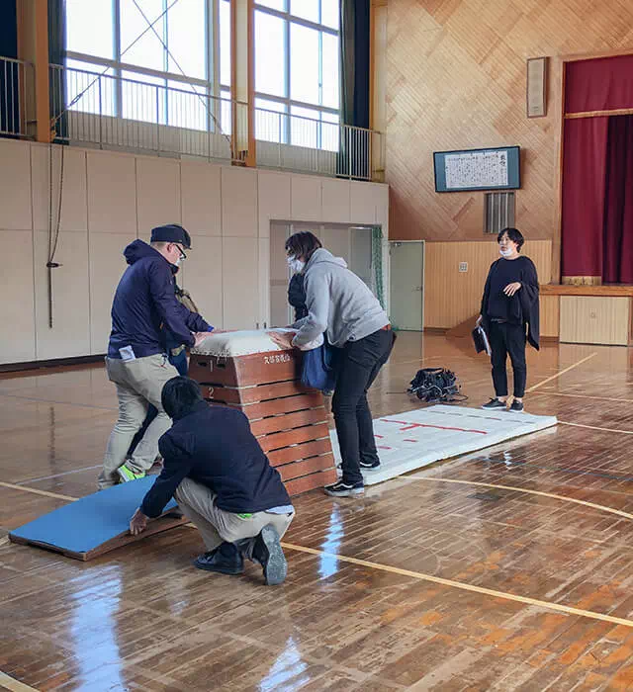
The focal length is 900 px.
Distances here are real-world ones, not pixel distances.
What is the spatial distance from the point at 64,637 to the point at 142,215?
11111mm

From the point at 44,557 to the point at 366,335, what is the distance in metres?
2.17

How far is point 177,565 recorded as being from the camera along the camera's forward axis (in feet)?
13.8

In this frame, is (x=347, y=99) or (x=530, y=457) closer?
(x=530, y=457)

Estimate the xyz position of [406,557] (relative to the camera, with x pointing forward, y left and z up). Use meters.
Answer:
(4.34, -0.44, -1.02)

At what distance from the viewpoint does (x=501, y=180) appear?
680 inches

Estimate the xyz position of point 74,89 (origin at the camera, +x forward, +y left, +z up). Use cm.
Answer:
(1345, 363, 385)

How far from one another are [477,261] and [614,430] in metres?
10.6

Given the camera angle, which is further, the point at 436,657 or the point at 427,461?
the point at 427,461

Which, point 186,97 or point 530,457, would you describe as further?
point 186,97

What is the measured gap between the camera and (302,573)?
4.09 meters

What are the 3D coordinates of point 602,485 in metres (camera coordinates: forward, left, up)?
(5.70, -1.82, -0.89)

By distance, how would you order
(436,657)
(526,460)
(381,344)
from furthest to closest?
(526,460) > (381,344) > (436,657)

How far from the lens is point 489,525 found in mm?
4859

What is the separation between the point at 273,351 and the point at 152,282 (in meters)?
0.83

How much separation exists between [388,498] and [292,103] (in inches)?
527

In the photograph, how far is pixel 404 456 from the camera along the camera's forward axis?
6297 millimetres

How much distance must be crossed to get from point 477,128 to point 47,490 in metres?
13.9

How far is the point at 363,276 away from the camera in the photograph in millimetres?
19016

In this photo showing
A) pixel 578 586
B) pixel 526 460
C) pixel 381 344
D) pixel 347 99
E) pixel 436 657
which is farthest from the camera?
pixel 347 99

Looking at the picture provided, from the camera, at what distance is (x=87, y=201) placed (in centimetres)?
1305

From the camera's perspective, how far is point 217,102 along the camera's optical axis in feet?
51.9

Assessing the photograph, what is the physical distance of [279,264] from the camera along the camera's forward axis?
16859mm
